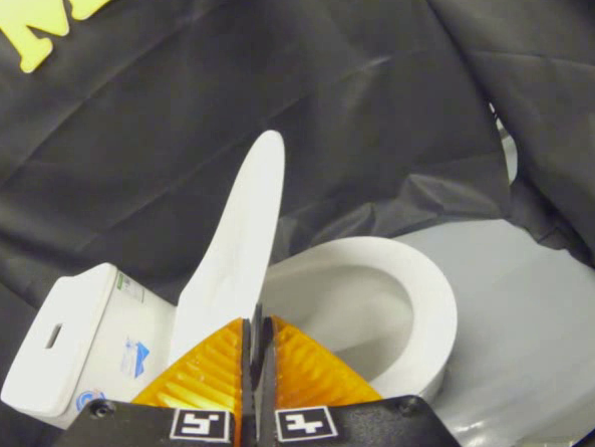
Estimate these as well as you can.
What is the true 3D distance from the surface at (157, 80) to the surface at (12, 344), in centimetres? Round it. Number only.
134
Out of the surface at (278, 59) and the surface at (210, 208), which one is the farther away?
surface at (210, 208)
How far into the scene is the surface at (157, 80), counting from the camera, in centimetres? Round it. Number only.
73
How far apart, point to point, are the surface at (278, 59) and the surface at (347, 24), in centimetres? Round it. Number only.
23
